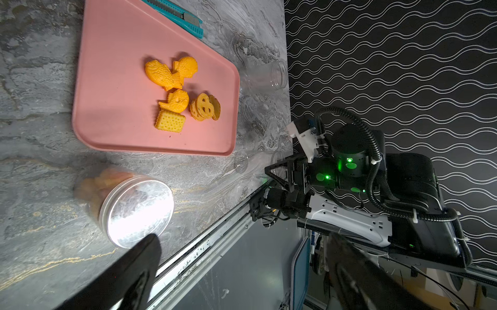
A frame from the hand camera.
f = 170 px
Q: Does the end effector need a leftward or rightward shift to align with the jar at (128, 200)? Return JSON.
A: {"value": "left"}
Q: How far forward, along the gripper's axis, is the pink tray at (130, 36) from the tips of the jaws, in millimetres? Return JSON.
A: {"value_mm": 244}
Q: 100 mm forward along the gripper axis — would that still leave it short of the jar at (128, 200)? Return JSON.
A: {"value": false}
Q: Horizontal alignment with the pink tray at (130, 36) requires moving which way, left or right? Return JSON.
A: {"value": "left"}
